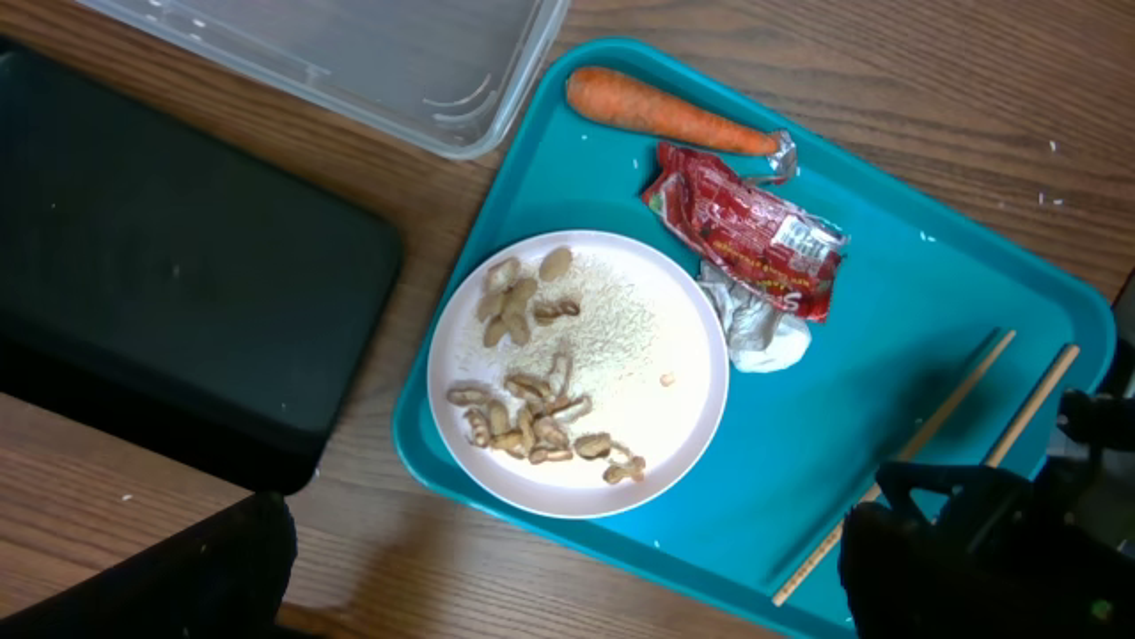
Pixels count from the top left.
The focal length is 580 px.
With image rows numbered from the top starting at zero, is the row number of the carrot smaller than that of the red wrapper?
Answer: Yes.
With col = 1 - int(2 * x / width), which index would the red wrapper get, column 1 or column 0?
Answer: Column 0.
